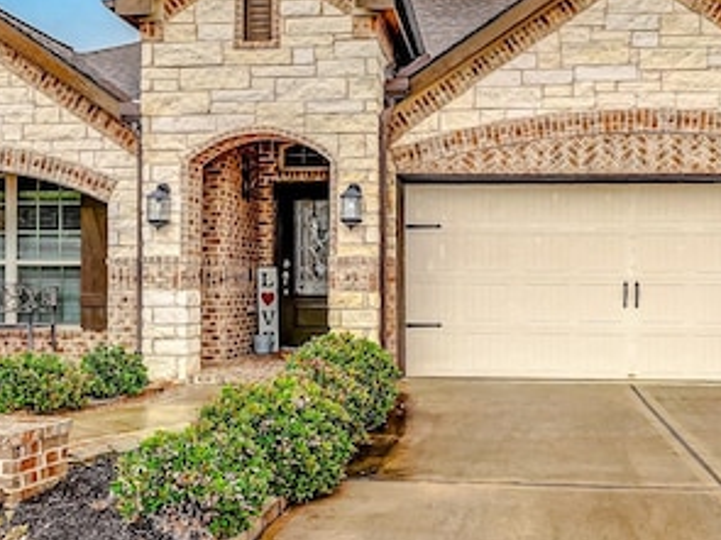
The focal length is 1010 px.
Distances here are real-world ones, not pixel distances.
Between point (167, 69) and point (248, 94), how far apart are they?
986 millimetres

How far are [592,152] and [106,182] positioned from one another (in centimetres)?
560

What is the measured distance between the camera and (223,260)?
1230 cm

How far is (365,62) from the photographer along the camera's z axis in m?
11.0

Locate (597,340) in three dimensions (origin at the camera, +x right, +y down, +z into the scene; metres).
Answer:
(2.74, 0.81, 11.75)

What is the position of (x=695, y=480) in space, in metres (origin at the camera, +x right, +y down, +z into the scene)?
(2.30, 1.44, 7.03)

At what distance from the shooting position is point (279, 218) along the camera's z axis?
13.7m

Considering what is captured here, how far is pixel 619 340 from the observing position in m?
11.7

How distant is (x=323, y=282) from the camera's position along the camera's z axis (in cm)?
1387

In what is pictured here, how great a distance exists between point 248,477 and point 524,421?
407 cm

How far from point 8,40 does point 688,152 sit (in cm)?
794

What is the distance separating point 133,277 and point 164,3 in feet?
10.3

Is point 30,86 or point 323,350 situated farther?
point 30,86

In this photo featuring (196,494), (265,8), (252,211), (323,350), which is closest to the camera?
(196,494)

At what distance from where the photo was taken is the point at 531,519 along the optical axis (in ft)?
19.9

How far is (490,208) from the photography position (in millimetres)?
11762

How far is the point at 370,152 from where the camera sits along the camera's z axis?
1108 centimetres

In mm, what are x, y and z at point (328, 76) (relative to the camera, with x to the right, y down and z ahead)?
(-351, -2133, 11055)

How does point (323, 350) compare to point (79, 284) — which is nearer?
point (323, 350)

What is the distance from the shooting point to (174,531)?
5408mm

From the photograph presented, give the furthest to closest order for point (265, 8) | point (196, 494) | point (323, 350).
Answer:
point (265, 8) → point (323, 350) → point (196, 494)

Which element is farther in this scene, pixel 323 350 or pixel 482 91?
pixel 482 91

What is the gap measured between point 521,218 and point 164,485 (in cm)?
706
